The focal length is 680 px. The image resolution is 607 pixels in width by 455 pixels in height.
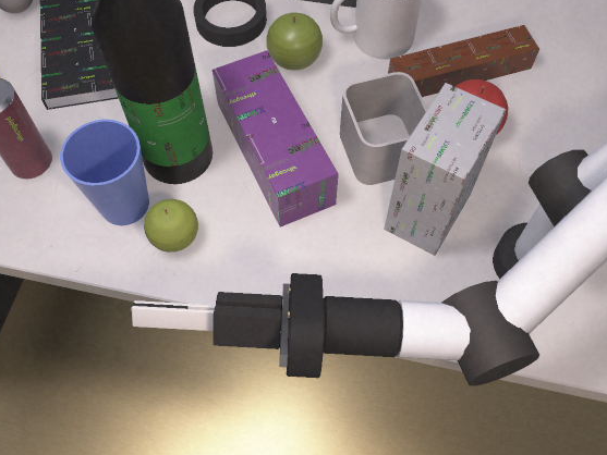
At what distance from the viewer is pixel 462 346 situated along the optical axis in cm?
52.2

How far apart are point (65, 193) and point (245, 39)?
1.049 feet

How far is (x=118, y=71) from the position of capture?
651 millimetres

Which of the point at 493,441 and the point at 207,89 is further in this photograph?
the point at 493,441

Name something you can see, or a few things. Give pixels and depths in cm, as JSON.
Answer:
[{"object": "box", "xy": [469, 60], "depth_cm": 86.4}]

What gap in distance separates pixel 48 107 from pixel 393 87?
447 mm

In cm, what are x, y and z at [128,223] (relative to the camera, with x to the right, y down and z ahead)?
(-20.8, -0.5, 79.4)

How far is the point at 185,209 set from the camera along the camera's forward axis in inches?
29.52

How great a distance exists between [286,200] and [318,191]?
41mm

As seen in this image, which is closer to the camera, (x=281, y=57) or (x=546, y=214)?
(x=546, y=214)

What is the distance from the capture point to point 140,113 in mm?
704

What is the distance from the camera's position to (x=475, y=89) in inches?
31.51

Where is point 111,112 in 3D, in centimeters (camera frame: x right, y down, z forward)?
(-25.0, -15.0, 87.6)

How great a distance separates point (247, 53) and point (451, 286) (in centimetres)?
42.1

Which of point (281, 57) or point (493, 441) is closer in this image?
point (281, 57)

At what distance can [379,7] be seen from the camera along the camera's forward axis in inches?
33.03

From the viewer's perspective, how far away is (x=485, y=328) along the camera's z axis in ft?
1.693

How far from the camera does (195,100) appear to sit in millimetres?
727
